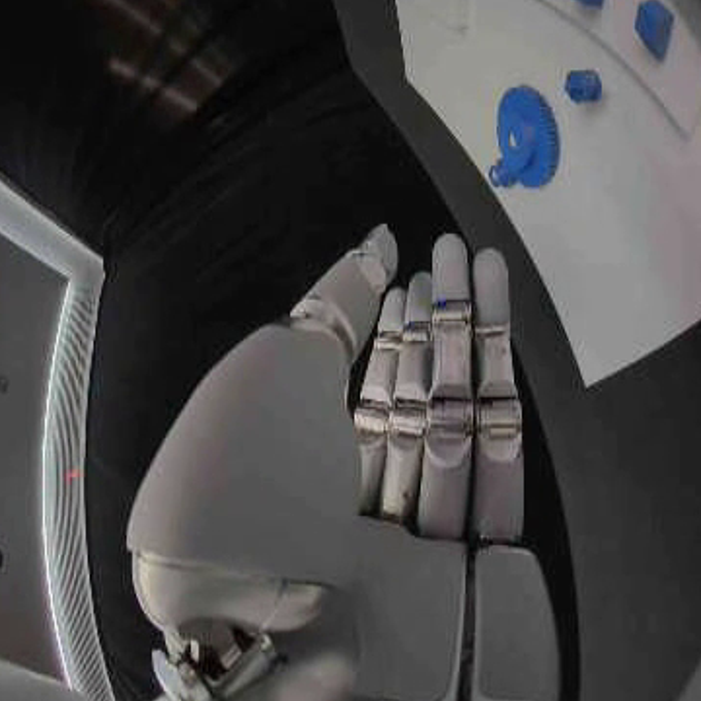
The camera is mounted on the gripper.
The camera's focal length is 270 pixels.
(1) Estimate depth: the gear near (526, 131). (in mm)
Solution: 140 mm
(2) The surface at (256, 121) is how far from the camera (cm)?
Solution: 124.9 cm
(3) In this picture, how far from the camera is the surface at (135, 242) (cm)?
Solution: 121.2 cm
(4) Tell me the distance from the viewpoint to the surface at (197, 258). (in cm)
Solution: 104.9 cm
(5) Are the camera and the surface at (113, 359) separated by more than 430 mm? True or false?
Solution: true
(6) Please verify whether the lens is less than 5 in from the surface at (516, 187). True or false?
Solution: false
